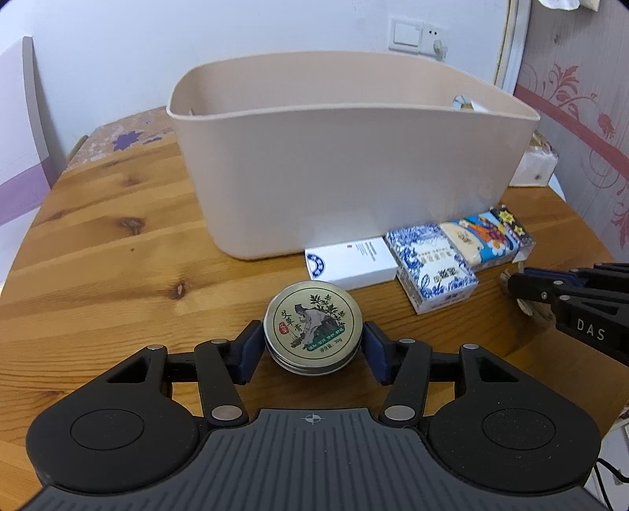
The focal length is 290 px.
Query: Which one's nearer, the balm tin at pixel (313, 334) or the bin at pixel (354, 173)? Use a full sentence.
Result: Comparing the balm tin at pixel (313, 334) and the bin at pixel (354, 173), the smaller distance from the camera belongs to the balm tin.
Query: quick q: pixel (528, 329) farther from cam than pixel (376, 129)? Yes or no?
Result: yes
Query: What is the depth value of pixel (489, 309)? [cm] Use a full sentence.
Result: Relative to the camera, pixel (489, 309) sits at a depth of 19.3 cm.
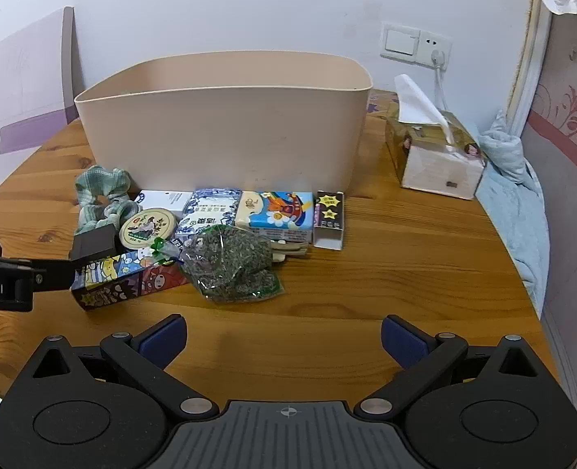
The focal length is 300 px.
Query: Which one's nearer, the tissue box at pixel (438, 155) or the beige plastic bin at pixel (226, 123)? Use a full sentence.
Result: Comparing the tissue box at pixel (438, 155) and the beige plastic bin at pixel (226, 123), the smaller distance from the camera belongs to the beige plastic bin.
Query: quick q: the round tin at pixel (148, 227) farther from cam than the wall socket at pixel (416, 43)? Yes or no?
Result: no
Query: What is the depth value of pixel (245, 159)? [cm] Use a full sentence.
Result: Relative to the camera, pixel (245, 159) sits at a depth of 25.8 cm.
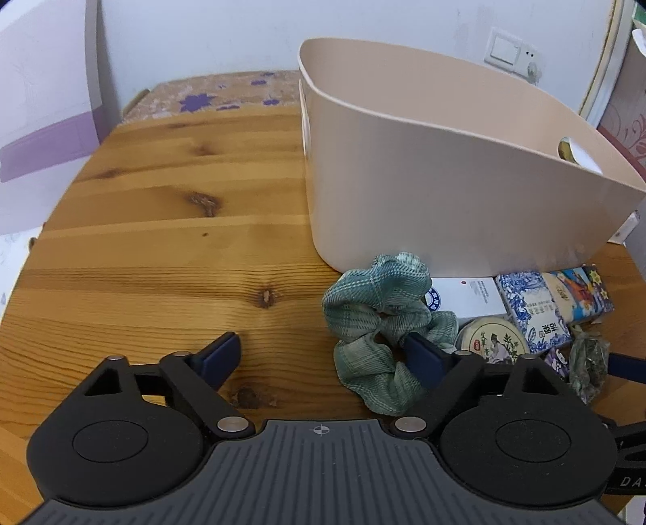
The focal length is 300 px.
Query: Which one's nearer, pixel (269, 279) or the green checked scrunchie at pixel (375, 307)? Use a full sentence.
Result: Comparing pixel (269, 279) and the green checked scrunchie at pixel (375, 307), the smaller distance from the camera belongs to the green checked scrunchie at pixel (375, 307).
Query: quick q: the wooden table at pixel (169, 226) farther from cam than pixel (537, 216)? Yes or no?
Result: yes
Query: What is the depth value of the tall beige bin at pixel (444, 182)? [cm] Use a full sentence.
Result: Relative to the camera, the tall beige bin at pixel (444, 182) sits at a depth of 12.0 cm.
